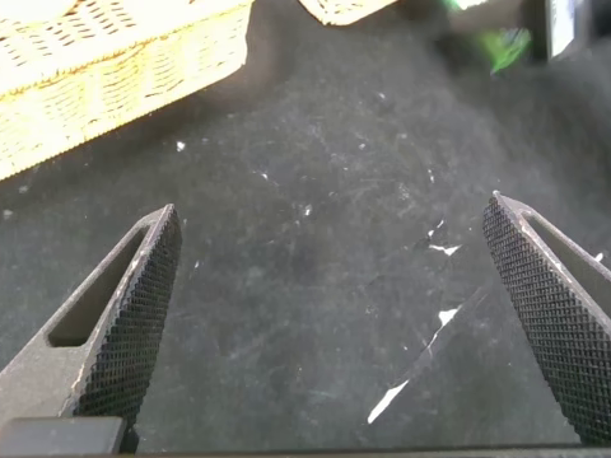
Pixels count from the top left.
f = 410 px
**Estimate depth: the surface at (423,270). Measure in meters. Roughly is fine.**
0.27 m

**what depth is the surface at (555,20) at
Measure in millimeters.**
230 mm

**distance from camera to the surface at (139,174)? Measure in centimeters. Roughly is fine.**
25 cm

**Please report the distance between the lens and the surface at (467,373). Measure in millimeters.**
250 mm

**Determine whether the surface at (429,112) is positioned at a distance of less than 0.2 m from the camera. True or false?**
false

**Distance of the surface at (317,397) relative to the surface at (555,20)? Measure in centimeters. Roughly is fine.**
25 cm

